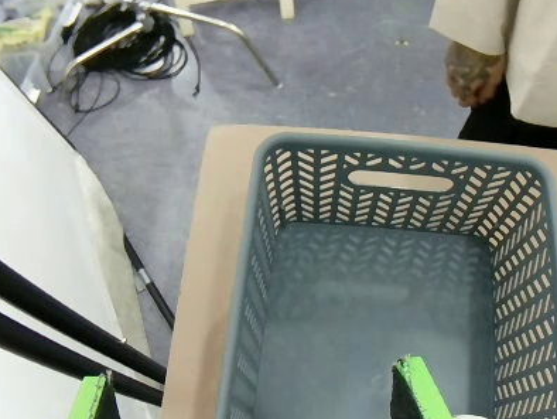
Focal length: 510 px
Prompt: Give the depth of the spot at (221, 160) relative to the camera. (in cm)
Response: 51.5 cm

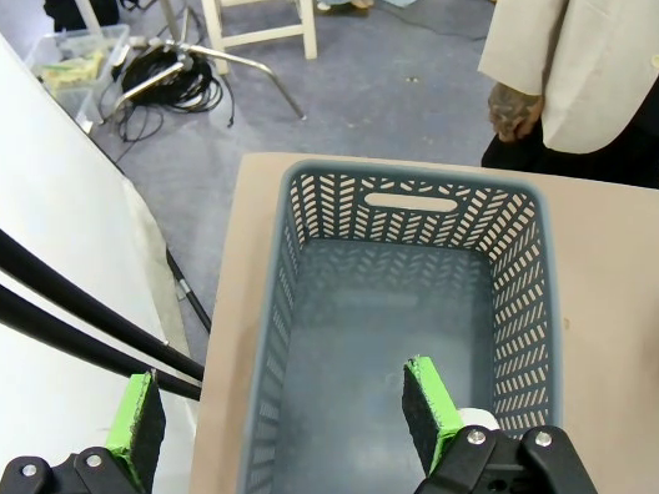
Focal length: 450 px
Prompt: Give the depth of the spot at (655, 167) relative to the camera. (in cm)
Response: 63.5 cm

